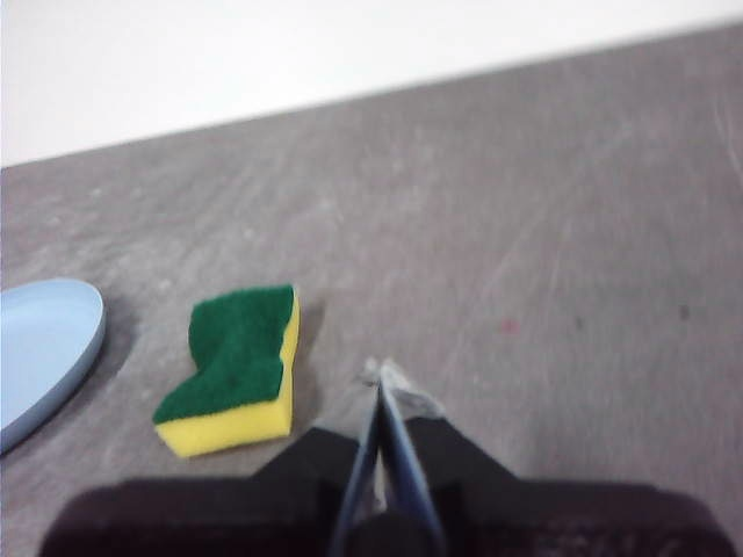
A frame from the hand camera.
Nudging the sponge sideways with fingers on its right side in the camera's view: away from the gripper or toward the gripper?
Away from the gripper
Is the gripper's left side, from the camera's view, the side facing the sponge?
Yes
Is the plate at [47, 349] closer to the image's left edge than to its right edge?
Yes
